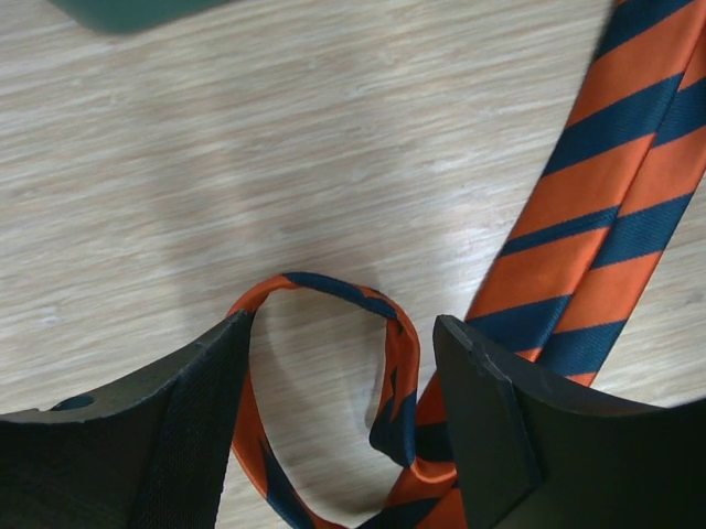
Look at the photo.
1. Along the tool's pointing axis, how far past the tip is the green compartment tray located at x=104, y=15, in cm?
Roughly 9.6 centimetres ahead of the tips.
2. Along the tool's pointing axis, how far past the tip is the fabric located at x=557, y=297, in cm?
Roughly 2.0 centimetres ahead of the tips.
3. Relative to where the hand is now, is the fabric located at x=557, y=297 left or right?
Pretty sure it's right.
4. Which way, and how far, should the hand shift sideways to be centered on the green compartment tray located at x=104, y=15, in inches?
I'd say 3.6 inches left.
